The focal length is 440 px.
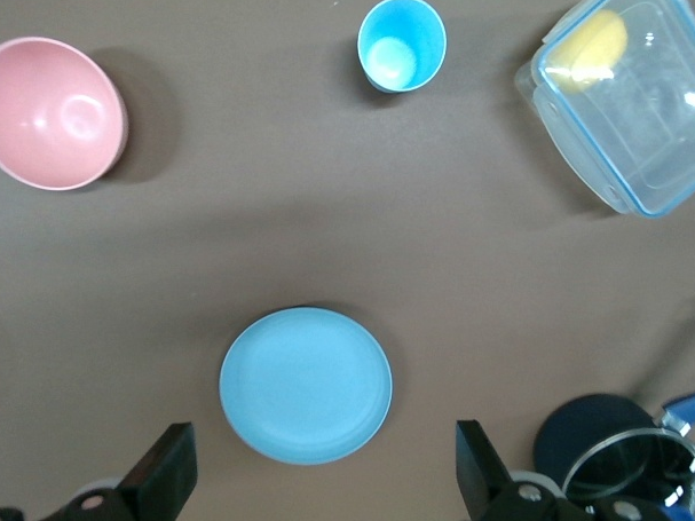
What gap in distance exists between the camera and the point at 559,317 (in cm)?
52.0

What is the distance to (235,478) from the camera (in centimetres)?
56.4

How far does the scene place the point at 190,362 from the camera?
0.527m

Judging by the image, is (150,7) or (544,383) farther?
(544,383)

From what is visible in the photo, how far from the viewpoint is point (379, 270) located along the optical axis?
50.5cm

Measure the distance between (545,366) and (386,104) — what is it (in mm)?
363

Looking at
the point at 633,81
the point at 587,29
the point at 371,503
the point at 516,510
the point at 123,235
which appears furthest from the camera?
the point at 371,503

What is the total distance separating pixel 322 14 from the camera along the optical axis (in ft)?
1.460

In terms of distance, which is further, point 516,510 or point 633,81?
point 633,81

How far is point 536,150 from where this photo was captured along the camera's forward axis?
1.563 feet

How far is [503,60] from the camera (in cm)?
45.6

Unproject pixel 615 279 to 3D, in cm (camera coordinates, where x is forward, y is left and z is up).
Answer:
(51.0, -31.5, -2.3)

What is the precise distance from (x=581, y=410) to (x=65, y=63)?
2.183 feet

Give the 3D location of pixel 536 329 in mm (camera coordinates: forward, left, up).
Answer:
(523, -226, -82)

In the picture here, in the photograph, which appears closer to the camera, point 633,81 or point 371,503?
point 633,81

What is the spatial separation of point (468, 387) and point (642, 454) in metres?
0.234

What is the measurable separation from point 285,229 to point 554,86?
0.981ft

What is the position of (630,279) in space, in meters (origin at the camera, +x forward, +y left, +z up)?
(0.510, -0.333, -0.023)

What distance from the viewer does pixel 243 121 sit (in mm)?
467

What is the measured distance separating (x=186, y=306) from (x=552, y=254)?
0.425 m

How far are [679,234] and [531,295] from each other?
18.2cm

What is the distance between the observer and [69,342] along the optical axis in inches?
20.46

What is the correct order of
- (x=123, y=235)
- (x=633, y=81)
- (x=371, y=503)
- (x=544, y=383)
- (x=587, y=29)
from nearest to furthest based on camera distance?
(x=587, y=29)
(x=633, y=81)
(x=123, y=235)
(x=544, y=383)
(x=371, y=503)
